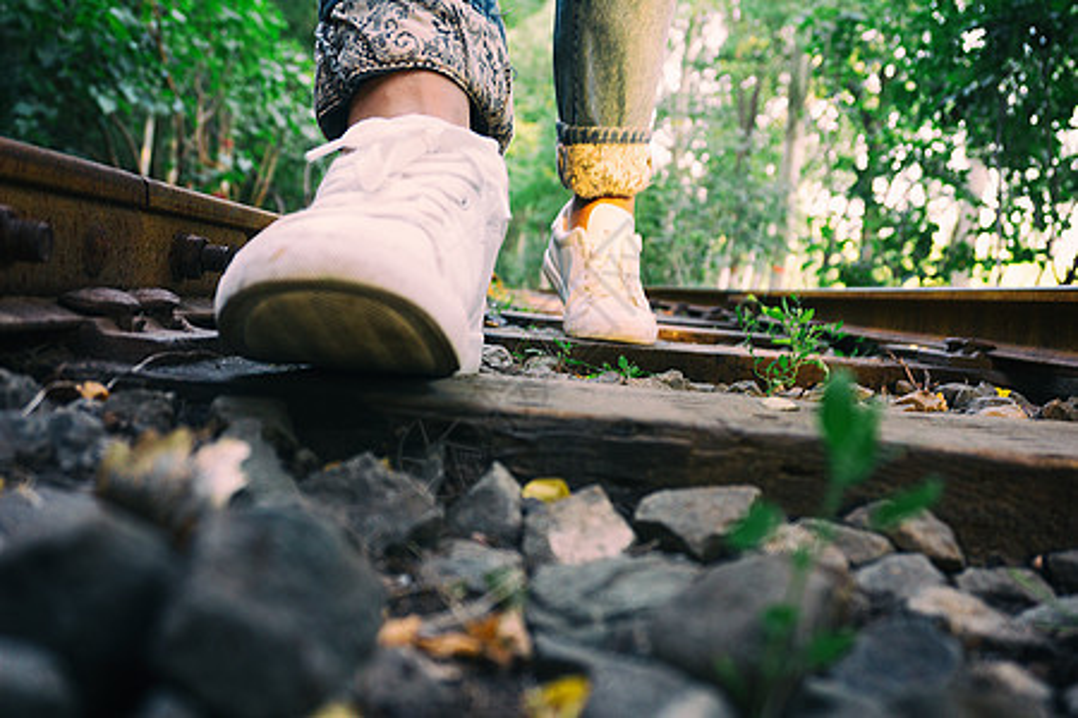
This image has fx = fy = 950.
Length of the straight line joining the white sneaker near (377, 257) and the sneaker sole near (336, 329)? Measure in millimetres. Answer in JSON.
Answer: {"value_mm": 40}
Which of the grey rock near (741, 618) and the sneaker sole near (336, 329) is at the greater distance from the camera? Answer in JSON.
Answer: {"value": "sneaker sole"}
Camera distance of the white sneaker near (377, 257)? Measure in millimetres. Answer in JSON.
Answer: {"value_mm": 398}
